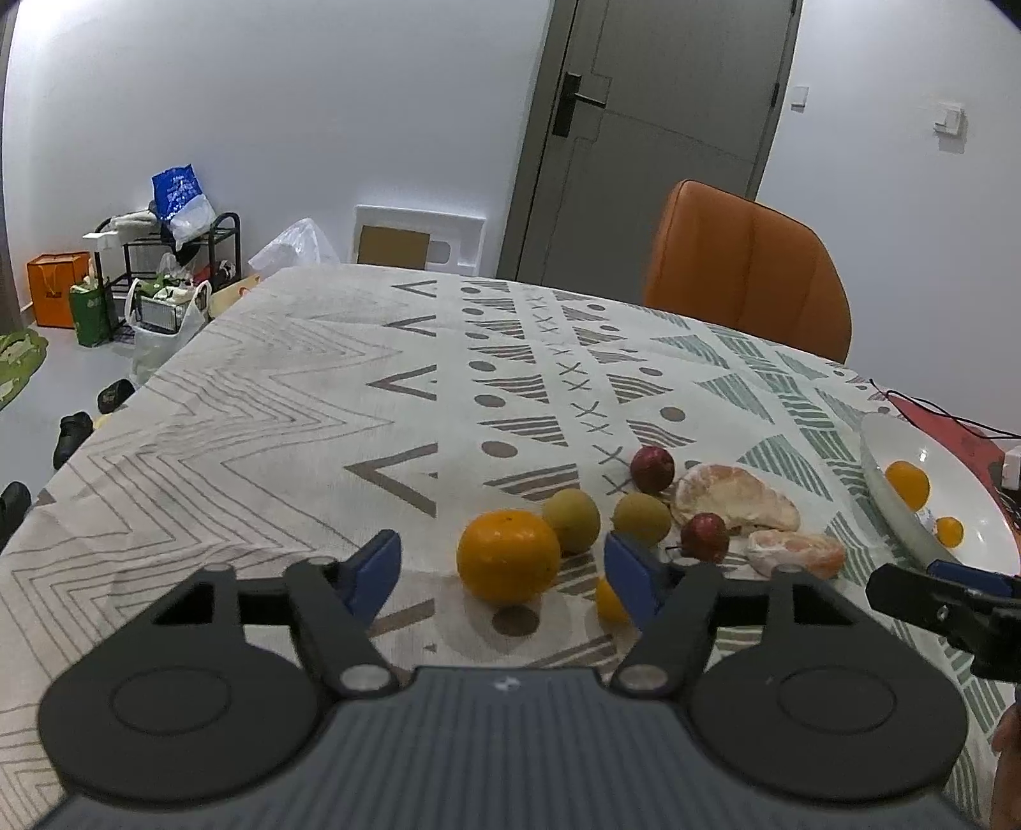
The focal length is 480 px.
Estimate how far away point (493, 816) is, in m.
0.036
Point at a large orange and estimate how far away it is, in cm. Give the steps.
Location: (508, 551)
Endpoints: (457, 558), (559, 558)
Span in the image = 559 − 457 = 102 px
Physical span ≈ 3.8 cm
Distance from the camera = focal length × physical span / span in the image = 480 × 3.8 / 102 = 17.9 cm
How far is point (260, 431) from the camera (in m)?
0.224
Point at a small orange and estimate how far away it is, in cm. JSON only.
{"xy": [607, 612], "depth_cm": 17.4}
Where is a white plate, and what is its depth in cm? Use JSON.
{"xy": [891, 439], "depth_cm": 31.5}
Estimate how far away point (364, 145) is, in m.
1.356
